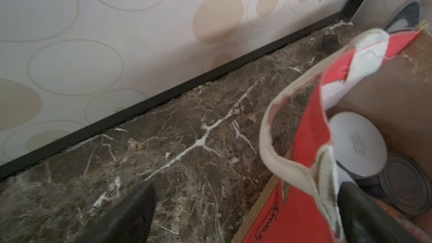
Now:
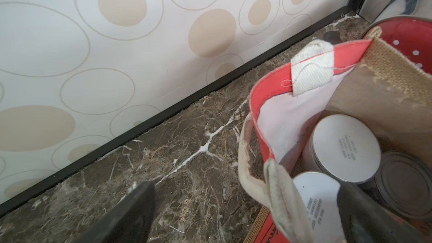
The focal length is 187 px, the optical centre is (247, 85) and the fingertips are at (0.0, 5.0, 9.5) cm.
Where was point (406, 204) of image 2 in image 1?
[403, 200]
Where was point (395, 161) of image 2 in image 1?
[394, 161]
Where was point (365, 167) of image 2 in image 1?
[374, 162]
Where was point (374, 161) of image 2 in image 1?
[381, 157]
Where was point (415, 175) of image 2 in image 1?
[410, 173]
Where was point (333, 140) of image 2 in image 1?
[346, 136]
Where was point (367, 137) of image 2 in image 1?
[375, 135]
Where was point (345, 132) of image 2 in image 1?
[356, 129]
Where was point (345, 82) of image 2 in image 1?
[372, 75]
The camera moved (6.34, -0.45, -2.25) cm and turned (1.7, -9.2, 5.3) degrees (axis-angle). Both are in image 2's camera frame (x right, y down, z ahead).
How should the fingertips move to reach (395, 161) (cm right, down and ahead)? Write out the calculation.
Match in image 1: (394, 161)
Lens distortion: small
With the camera's turn undone = (394, 161) rotated by (-1.7, 9.2, -5.3) degrees = (461, 163)
Shift in x = 461 - 395 = 66 px
Pixels from centre = 461 - 247 = 214 px
Depth = (focal length * move right - pixels from centre * move ahead) / shift = (187 * 6.34 - 214 * (-2.25)) / 66 = (1185.58 - (-481.5)) / 66 = 1667.08 / 66 = 25.3 cm
Right of the camera: about 20.2 cm
Down from the camera: about 9.6 cm
Offset = (right, down, depth) - fingertips = (20.2, 9.6, 25.3) - (0.0, 5.0, 9.5) = (20.2, 4.6, 15.8) cm
If I closed now, would that point be between the fingertips? no
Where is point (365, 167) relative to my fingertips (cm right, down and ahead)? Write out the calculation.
Match in image 1: (374, 162)
Lens distortion: small
With the camera's turn undone = (374, 162) rotated by (-1.7, 9.2, -5.3) degrees = (434, 165)
Shift in x = 434 - 365 = 69 px
Pixels from centre = 434 - 247 = 187 px
Depth = (focal length * move right - pixels from centre * move ahead) / shift = (187 * 6.34 - 187 * (-2.25)) / 69 = (1185.58 - (-420.75)) / 69 = 1606.33 / 69 = 23.3 cm
Right of the camera: about 14.8 cm
Down from the camera: about 9.6 cm
Offset = (right, down, depth) - fingertips = (14.8, 9.6, 23.3) - (0.0, 5.0, 9.5) = (14.8, 4.6, 13.8) cm
If I closed now, would that point be between the fingertips? no
